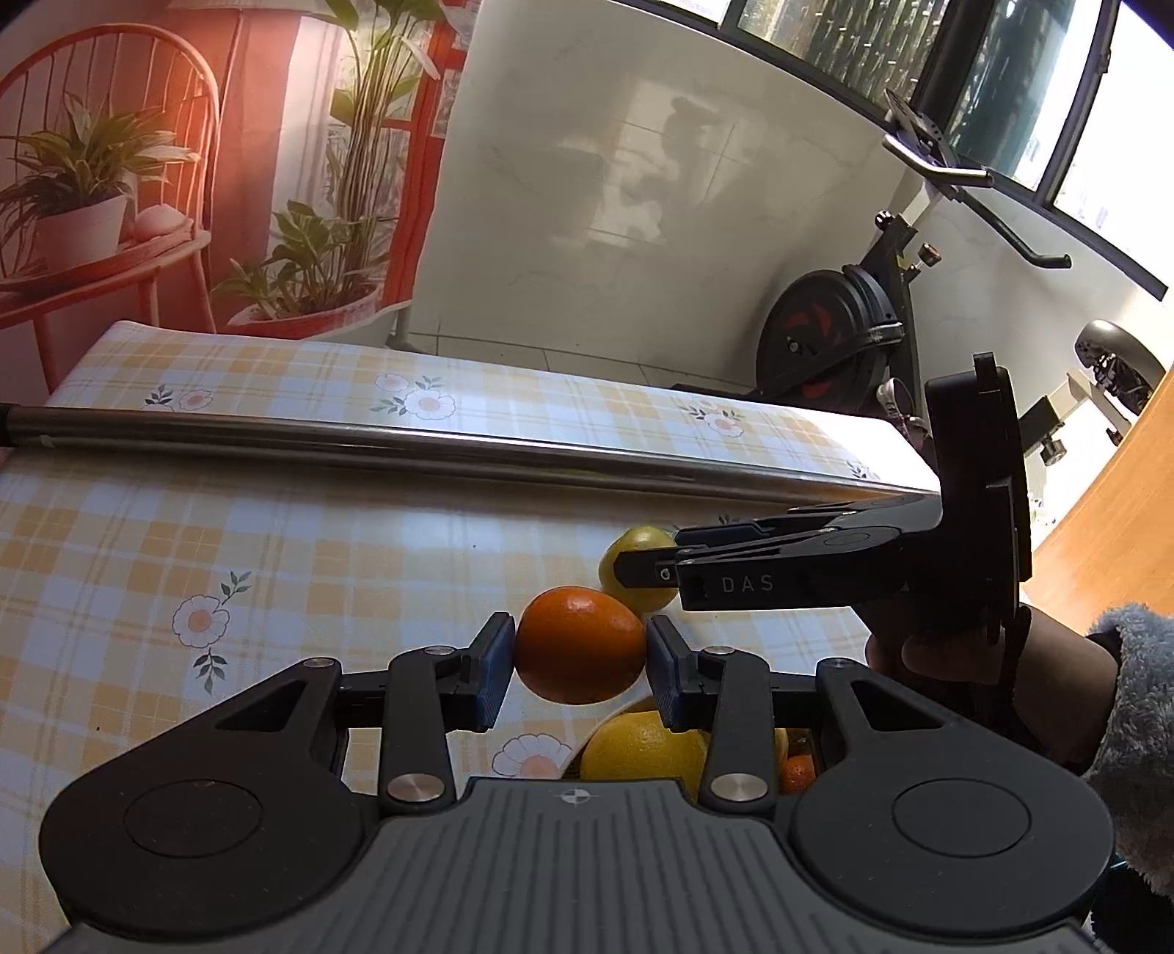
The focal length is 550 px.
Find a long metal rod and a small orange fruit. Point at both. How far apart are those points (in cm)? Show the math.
Long metal rod: at (454, 455), depth ≈ 32.9 cm
Small orange fruit: at (580, 643), depth ≈ 13.1 cm
Offset across the image ≈ 9.7 cm
Depth offset = 32.9 − 13.1 = 19.8 cm
Straight-line distance = √(offset across the image² + depth offset²) = √(9.7² + 19.8²) = 22.0 cm
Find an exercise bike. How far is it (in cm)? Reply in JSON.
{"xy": [837, 343], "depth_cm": 118.6}
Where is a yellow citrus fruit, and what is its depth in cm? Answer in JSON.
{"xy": [621, 544], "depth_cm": 28.9}
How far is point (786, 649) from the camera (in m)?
0.317
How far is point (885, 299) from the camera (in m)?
1.059
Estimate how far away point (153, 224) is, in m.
0.520
